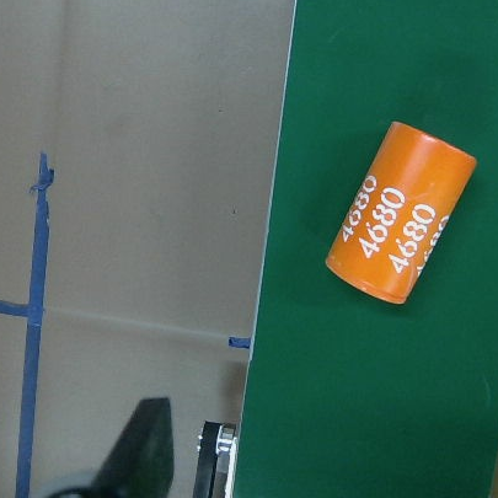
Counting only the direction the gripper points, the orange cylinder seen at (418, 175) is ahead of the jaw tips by 11.7 cm.
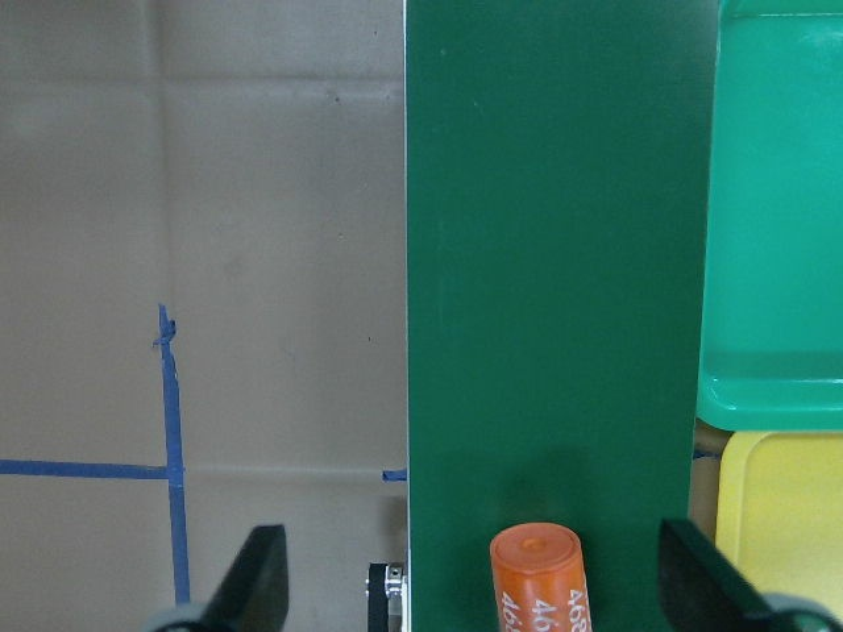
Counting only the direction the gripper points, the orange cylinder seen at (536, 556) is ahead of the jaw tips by 12.0 cm.
